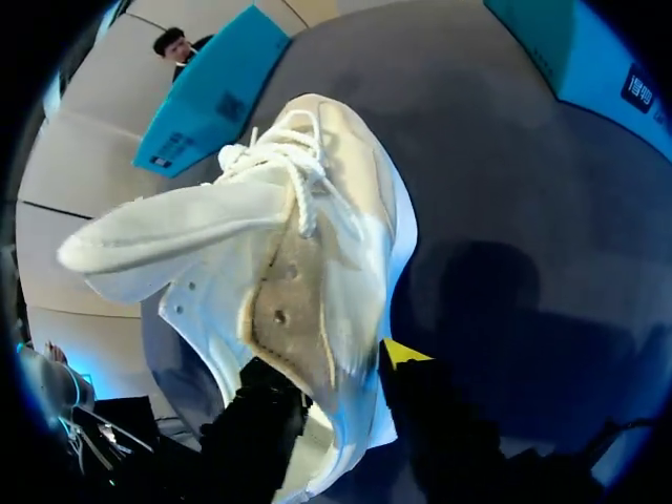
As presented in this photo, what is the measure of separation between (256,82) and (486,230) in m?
0.401

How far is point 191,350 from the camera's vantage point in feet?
0.908

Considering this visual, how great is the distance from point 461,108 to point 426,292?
6.19 inches

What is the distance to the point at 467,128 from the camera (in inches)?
5.40

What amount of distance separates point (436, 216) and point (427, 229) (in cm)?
1.1

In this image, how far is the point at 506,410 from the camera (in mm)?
101

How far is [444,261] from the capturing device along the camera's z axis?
13.9cm

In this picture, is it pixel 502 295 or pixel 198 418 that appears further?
pixel 198 418

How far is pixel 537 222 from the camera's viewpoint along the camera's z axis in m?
0.111

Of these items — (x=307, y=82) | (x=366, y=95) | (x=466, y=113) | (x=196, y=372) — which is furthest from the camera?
(x=196, y=372)

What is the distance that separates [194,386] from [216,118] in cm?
44.6

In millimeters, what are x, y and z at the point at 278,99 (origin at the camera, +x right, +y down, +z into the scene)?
(-105, -231, 247)

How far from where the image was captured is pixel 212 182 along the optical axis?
11.45 inches

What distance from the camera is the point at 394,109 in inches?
6.57

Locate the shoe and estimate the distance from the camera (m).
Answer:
[306, 242], 0.081 m

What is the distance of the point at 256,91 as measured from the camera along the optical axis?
0.270 m

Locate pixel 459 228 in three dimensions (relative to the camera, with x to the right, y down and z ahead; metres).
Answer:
(0.074, -0.020, 0.137)

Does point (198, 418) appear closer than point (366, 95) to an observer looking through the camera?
No
